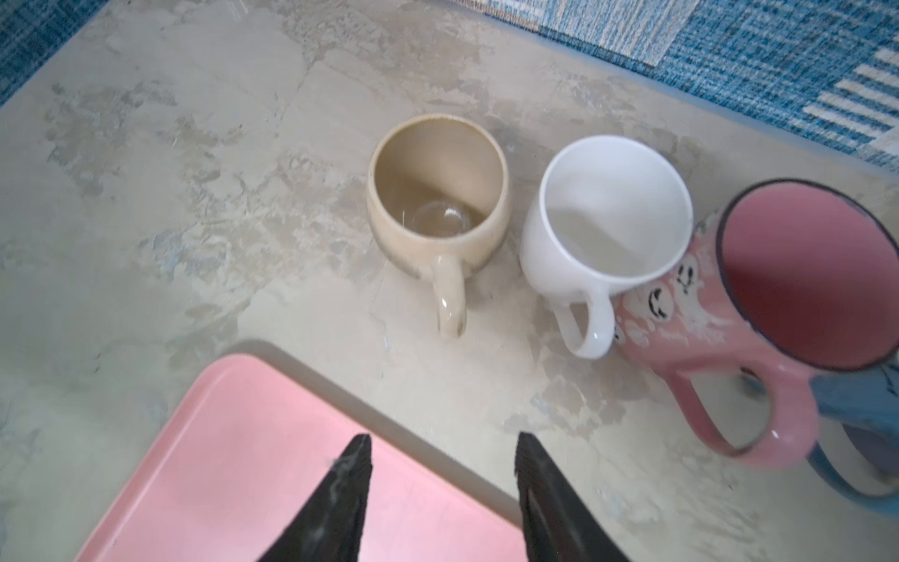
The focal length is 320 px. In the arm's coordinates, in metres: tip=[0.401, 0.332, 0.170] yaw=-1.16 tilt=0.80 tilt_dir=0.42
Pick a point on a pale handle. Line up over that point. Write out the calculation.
Pale handle: pixel (447, 264)
Spot straight below the gripper: (443, 419)
Offset right in the image ≈ 0.003 m
Offset up in the image ≈ 0.084 m
Image right, in the arm's axes = (cos(yaw), sin(yaw)) = (cos(-1.16), sin(-1.16)) = (0.399, -0.917)
Image up, in the arm's axes = (-sin(yaw), cos(yaw)) = (0.917, 0.399)
Move = offset right × image right + offset up × image up = 0.003 × (0.399, -0.917) + 0.084 × (0.917, 0.399) = (0.078, 0.031) m
New position = tip + move = (0.401, 0.332) + (0.078, 0.031) = (0.479, 0.363) m
Length of the move = √(0.078² + 0.031²) = 0.084 m
Lined up before the move (within 0.02 m)? 0.084 ≥ 0.02, so no
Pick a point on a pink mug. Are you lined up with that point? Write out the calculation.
Pink mug: pixel (775, 299)
Spot straight below the gripper: (443, 419)
Offset right in the image ≈ 0.203 m
Offset up in the image ≈ 0.066 m
Image right, in the arm's axes = (cos(yaw), sin(yaw)) = (cos(-1.16), sin(-1.16)) = (0.399, -0.917)
Image up, in the arm's axes = (-sin(yaw), cos(yaw)) = (0.917, 0.399)
Move = offset right × image right + offset up × image up = 0.203 × (0.399, -0.917) + 0.066 × (0.917, 0.399) = (0.142, -0.160) m
New position = tip + move = (0.401, 0.332) + (0.142, -0.160) = (0.543, 0.172) m
Length of the move = √(0.142² + (-0.160)²) = 0.214 m
Lined up (within 0.02 m)? 0.214 ≥ 0.02, so no
